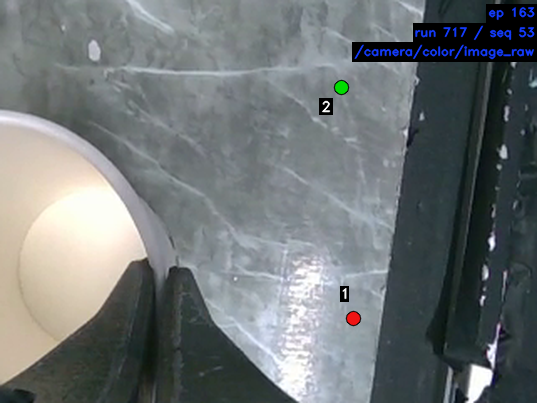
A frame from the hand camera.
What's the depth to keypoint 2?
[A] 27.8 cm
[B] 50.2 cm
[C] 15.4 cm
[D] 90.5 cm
[A]
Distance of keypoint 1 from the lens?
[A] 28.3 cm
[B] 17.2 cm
[A]
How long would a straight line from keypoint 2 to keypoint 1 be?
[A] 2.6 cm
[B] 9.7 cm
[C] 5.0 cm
[B]
